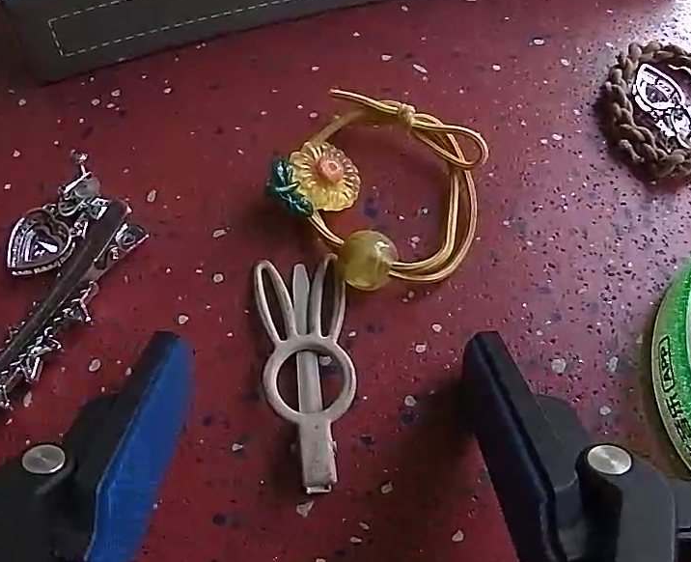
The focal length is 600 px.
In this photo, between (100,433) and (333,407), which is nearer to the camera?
(100,433)

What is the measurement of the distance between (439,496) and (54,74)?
16.3 centimetres

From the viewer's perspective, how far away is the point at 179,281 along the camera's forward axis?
140 mm

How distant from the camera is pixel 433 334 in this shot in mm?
135

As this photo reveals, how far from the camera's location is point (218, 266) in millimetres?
142

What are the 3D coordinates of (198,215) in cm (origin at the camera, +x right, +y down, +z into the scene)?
(-3.7, -1.6, 14.8)

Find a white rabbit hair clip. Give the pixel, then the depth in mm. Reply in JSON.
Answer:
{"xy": [306, 380], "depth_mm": 125}

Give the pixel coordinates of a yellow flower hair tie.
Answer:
(378, 197)

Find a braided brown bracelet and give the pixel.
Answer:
(668, 110)

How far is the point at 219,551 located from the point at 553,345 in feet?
0.286

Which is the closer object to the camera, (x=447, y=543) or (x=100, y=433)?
(x=100, y=433)

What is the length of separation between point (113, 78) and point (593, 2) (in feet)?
0.574

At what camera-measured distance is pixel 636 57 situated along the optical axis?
0.560 feet

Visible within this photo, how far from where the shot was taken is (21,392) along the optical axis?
0.411 feet

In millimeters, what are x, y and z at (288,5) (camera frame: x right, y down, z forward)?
(-18, -87, 174)

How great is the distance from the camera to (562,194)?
0.154 m

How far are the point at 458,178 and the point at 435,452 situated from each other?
70 mm

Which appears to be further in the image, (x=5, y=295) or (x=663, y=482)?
(x=5, y=295)

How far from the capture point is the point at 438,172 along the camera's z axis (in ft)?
0.511

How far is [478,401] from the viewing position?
0.111 metres
